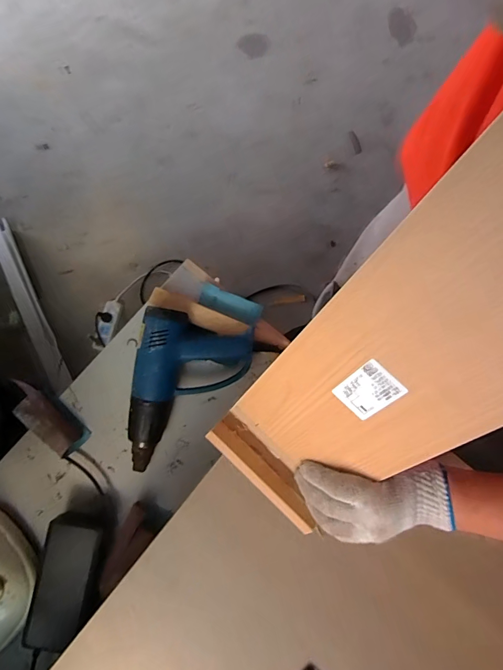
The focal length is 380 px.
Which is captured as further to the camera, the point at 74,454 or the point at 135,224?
the point at 135,224

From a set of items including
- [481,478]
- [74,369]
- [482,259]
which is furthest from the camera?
[74,369]

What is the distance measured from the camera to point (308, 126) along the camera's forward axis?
4.717 feet

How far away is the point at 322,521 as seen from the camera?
402 mm

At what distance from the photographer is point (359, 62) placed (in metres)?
1.500

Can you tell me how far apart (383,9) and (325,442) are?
6.176 feet

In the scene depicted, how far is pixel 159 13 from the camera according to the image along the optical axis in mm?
1538

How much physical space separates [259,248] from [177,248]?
28.6cm

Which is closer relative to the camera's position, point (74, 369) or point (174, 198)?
point (74, 369)

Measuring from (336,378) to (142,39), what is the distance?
69.11 inches

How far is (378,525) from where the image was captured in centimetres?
36.6

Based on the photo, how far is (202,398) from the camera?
2.182 feet

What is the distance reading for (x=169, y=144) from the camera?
1430 mm

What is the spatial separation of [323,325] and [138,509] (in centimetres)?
46.7

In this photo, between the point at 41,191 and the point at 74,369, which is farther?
the point at 41,191

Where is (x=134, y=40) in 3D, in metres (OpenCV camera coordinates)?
(-0.462, -1.163, 1.499)

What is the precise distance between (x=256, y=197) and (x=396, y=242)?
3.877 ft

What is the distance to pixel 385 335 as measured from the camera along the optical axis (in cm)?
30.3

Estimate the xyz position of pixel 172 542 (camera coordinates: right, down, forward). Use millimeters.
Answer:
(-94, 246, 451)

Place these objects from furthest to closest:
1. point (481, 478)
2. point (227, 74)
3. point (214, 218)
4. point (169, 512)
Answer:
point (227, 74) → point (214, 218) → point (169, 512) → point (481, 478)

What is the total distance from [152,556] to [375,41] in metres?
1.894

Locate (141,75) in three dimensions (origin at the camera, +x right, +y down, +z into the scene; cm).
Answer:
(-42.6, -100.3, 146.7)

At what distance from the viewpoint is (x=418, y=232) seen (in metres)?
0.251
